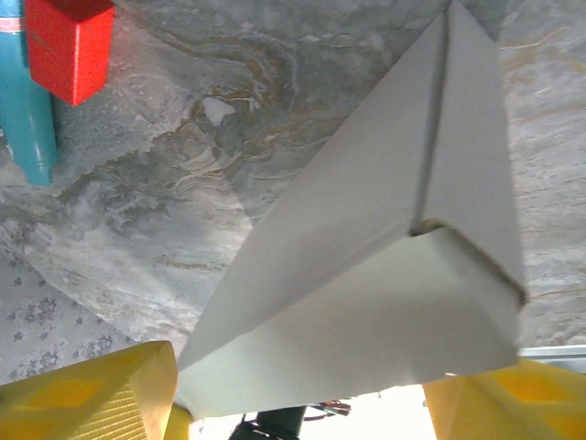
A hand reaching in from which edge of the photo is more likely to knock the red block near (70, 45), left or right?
left
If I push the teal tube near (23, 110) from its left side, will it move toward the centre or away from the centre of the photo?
toward the centre
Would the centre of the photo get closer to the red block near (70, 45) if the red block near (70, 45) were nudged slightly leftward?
no
